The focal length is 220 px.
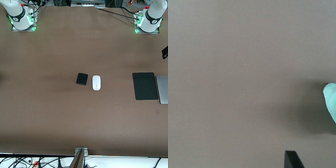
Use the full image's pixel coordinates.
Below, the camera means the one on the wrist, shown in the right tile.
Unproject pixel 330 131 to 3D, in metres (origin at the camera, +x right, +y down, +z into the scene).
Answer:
(0.184, 0.112, 0.534)

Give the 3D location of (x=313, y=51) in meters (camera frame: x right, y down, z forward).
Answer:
(0.132, -0.072, 0.485)

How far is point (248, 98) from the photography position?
504mm

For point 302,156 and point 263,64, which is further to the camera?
point 302,156

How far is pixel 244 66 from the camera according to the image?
0.485 meters

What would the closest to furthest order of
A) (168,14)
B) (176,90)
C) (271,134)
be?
(168,14) < (176,90) < (271,134)

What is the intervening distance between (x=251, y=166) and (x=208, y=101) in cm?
19.5

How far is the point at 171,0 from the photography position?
442 mm

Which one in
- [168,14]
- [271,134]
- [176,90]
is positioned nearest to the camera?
[168,14]

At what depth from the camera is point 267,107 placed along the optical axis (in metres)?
0.511

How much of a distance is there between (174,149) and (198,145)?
6.1cm

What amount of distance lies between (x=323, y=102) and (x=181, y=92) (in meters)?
0.326

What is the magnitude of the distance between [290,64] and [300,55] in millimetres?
29

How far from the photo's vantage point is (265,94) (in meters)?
0.504

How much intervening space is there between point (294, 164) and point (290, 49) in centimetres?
37.6

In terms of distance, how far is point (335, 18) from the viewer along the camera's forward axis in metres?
0.470

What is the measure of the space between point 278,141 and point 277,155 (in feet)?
0.123

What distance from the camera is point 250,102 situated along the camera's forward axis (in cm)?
50.6

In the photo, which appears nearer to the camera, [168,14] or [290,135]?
[168,14]

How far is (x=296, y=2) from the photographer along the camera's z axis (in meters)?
0.458

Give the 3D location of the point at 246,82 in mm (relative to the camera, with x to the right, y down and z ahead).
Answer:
(-13, -3, 494)

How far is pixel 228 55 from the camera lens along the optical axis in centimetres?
47.7

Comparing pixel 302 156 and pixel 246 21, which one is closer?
pixel 246 21
